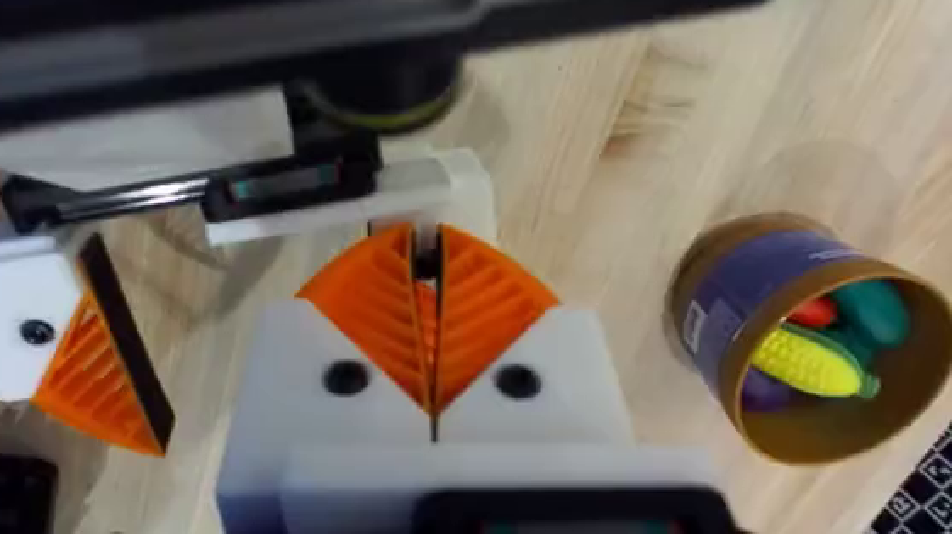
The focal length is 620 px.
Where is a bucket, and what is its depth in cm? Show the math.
Location: (769, 261)
Endpoints: (747, 441), (852, 247)
Size in the image = √((852 − 747)² + (441 − 247)²) = 221 px
Real size ≈ 13.6 cm
Depth = focal length × real size / size in the image = 620 × 13.6 / 221 = 38.2 cm
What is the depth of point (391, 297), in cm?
17.0
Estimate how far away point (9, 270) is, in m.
0.187
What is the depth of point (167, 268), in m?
0.391
